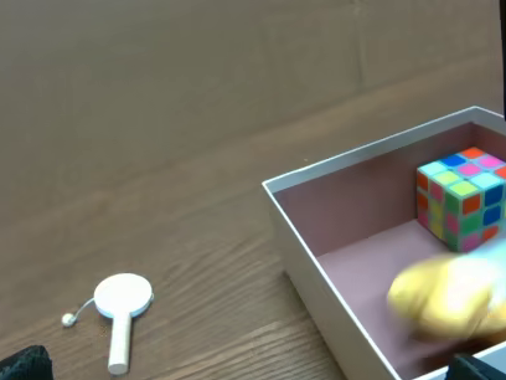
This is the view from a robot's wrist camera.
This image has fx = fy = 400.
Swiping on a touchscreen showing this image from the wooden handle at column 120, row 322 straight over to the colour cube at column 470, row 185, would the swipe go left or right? right
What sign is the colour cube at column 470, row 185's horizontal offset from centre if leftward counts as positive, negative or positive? negative
